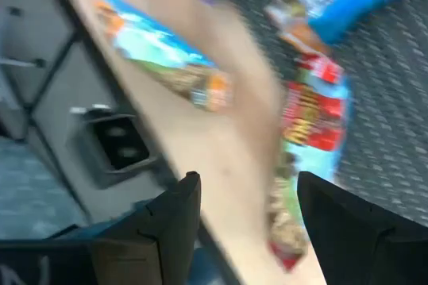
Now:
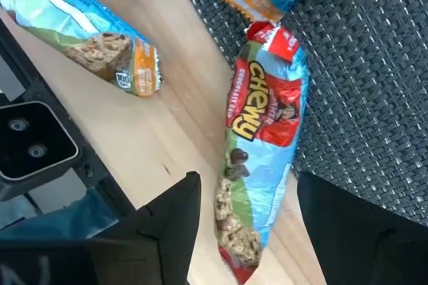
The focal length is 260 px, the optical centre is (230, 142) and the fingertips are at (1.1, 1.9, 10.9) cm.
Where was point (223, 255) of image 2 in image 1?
[272, 245]
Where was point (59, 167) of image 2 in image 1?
[139, 167]
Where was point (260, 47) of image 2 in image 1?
[309, 72]
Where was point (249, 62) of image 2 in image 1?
[300, 84]
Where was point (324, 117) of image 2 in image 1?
[363, 129]
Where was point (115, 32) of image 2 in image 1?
[196, 62]
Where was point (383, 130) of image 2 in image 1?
[413, 140]
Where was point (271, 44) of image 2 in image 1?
[318, 70]
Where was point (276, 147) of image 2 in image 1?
[323, 151]
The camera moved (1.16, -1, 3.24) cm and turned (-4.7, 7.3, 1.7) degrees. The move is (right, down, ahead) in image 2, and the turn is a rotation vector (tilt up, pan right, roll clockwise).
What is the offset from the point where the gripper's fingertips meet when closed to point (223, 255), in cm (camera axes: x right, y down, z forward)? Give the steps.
In image 1: (272, 245)
Lens distortion: small
Corrected for the turn = (272, 245) rotated by (4.7, -7.3, -1.7) degrees = (240, 219)
Parallax in y = 219 - 255 = -36 px
Pixels from centre = 219 - 142 = 77 px
Depth = (focal length · move down - pixels from centre · move ahead) / parallax = (260 · (-1) - 77 · 3.24) / (-36) = (-260 - 249.48) / (-36) = -509.48 / (-36) = 14.2 cm
Right of the camera = (x - centre x) · depth / focal length = (223 - 230) · 14.2 / 260 = -0.4 cm
Down from the camera = (y - centre y) · depth / focal length = (255 - 142) · 14.2 / 260 = 6.2 cm
Offset = (right, down, depth) - fingertips = (-0.4, 6.2, 14.2) - (1.1, 1.9, 10.9) = (-1.5, 4.3, 3.3) cm
Between the fingers? no
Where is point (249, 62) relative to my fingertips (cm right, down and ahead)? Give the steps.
In image 1: (300, 84)
Lens distortion: small
Corrected for the turn = (300, 84) rotated by (4.7, -7.3, -1.7) degrees = (265, 61)
Parallax in x = 265 - 249 = 16 px
Pixels from centre = 265 - 230 = 35 px
Depth = (focal length · move right - pixels from centre · move ahead) / parallax = (260 · 1.16 - 35 · 3.24) / 16 = (301.6 - 113.4) / 16 = 188.2 / 16 = 11.8 cm
Right of the camera = (x - centre x) · depth / focal length = (249 - 230) · 11.8 / 260 = 0.9 cm
Down from the camera = (y - centre y) · depth / focal length = (62 - 142) · 11.8 / 260 = -3.6 cm
Offset = (right, down, depth) - fingertips = (0.9, -3.6, 11.8) - (1.1, 1.9, 10.9) = (-0.2, -5.5, 0.9) cm
Between the fingers? no
